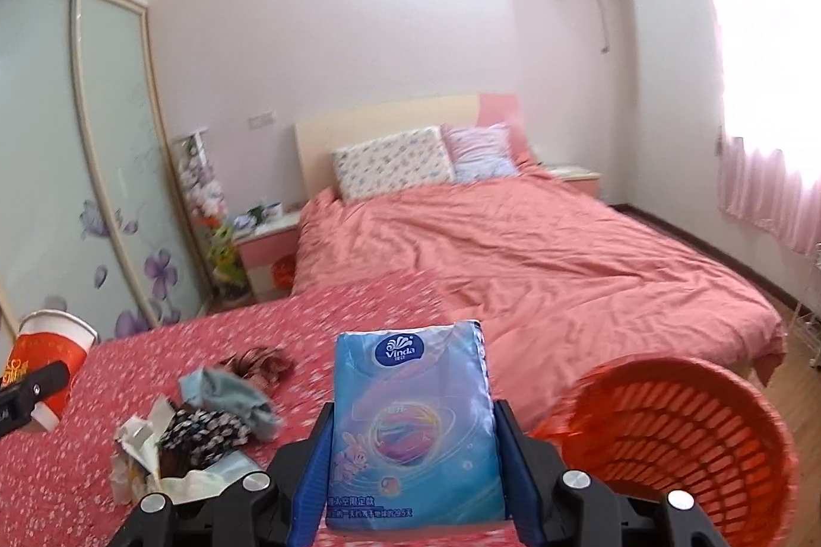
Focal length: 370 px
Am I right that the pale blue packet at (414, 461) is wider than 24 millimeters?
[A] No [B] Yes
B

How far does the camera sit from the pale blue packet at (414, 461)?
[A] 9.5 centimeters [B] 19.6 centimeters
A

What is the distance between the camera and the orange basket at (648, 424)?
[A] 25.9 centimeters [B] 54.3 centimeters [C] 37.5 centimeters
C

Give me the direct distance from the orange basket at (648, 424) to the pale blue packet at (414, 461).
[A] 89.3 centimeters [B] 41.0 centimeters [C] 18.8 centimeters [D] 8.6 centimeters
B

